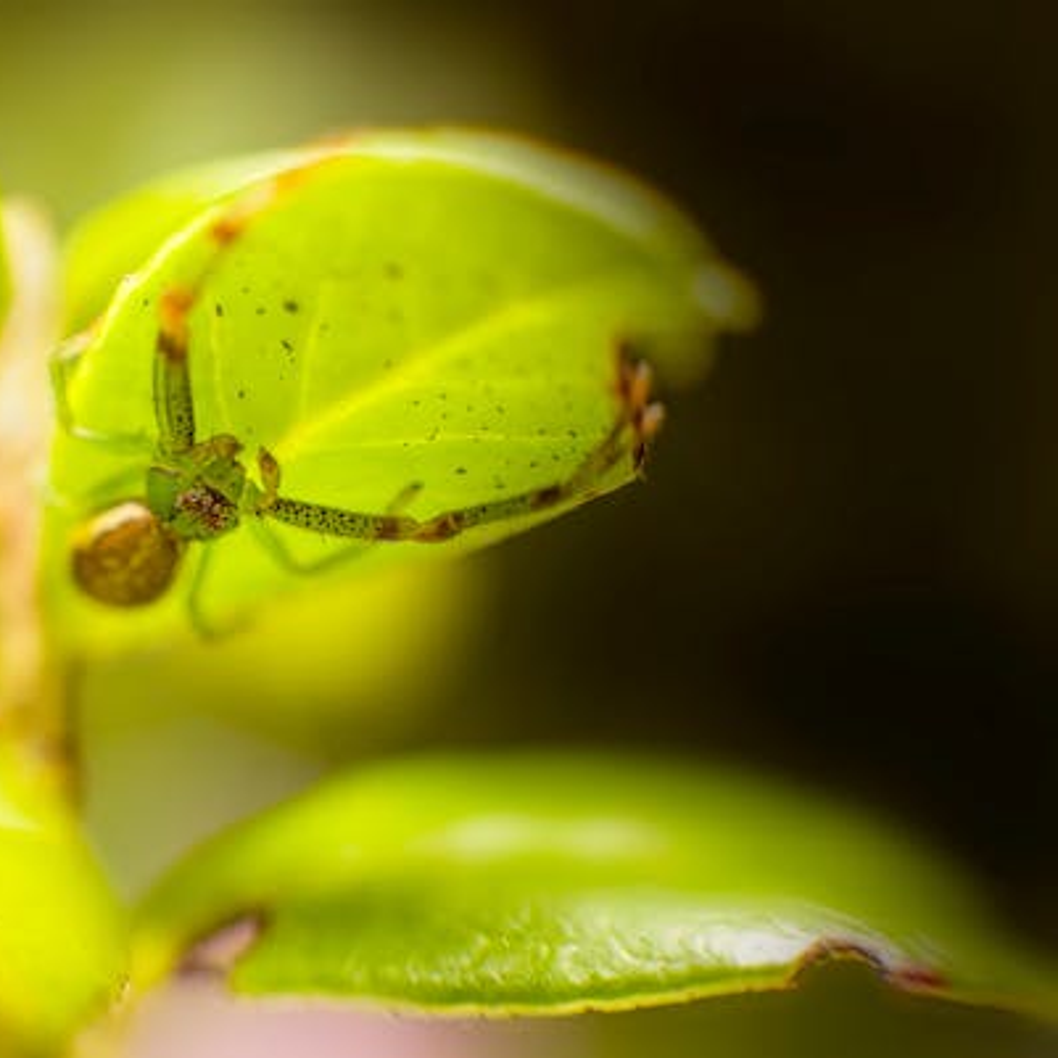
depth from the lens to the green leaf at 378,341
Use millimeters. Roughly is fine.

Roughly 86 millimeters from the viewpoint.

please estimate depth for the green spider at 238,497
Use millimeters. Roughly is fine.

94 millimeters.

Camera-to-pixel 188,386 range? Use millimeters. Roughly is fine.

Approximately 86 millimeters.

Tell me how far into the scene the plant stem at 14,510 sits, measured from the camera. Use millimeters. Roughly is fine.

It's roughly 101 millimeters from the lens.

